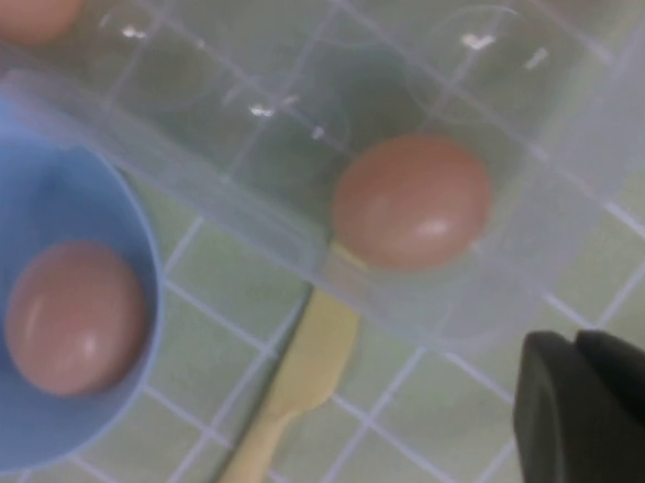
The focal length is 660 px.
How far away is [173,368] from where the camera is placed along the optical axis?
26.1cm

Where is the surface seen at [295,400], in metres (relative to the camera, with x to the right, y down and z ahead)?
(-0.011, 0.063, 0.261)

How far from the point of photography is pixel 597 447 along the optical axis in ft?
0.252

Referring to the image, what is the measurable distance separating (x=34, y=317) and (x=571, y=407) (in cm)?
18.7

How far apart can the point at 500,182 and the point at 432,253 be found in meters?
0.057

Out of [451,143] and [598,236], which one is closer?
[451,143]

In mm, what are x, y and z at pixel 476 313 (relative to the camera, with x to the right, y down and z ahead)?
(60, 28, 259)

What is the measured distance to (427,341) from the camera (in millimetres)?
260

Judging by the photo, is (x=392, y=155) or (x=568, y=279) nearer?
(x=392, y=155)

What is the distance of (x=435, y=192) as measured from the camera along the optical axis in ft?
0.695

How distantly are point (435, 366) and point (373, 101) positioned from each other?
105 millimetres

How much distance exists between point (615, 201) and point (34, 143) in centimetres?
21.5

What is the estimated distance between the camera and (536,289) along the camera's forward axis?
257 mm

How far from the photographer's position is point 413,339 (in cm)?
26.0

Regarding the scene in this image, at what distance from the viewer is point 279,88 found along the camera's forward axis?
0.245m

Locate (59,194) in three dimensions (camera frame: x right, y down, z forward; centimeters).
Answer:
(-9.8, -1.7, 24.8)

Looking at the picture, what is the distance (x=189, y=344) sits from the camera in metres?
0.259

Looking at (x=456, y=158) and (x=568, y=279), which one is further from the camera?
(x=568, y=279)

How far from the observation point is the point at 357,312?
257 mm

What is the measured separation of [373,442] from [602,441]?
0.196 m

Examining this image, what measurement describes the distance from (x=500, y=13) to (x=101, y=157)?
149 mm
